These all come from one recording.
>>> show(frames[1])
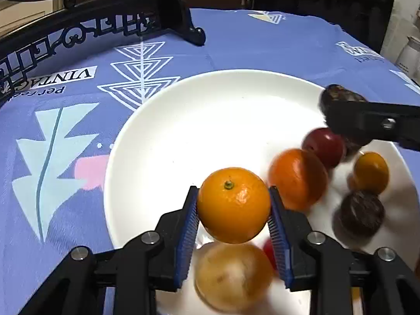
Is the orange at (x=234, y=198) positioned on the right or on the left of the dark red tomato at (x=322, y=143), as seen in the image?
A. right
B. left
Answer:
B
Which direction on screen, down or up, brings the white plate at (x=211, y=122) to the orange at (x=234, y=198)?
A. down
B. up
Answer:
A
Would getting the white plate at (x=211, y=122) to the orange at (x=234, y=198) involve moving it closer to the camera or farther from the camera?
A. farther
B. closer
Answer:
B
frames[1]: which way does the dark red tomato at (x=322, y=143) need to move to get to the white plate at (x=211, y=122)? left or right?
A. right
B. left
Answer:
B
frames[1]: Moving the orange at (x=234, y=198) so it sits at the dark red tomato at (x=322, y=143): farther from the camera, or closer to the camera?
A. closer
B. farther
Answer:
B
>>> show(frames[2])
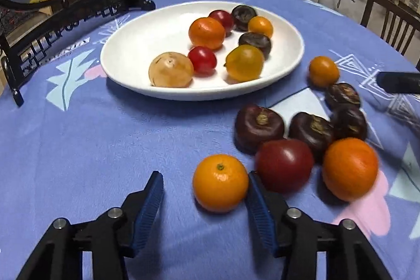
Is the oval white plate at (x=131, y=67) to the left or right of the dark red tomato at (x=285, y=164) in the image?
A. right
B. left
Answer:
B
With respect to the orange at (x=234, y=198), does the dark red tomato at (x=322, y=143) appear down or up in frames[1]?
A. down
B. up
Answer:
B
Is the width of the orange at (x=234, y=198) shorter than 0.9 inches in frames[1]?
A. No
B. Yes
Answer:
A
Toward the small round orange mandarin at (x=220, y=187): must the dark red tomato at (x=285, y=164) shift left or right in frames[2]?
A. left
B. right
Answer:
A
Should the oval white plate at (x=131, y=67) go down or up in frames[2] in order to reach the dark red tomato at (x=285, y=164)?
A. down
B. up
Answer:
A
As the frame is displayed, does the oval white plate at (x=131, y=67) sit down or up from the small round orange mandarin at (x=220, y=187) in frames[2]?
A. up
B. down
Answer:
A
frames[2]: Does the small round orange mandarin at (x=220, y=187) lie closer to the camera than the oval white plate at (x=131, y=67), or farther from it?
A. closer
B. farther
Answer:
A
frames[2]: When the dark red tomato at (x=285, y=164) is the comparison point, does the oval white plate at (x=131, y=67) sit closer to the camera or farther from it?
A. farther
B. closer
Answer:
A
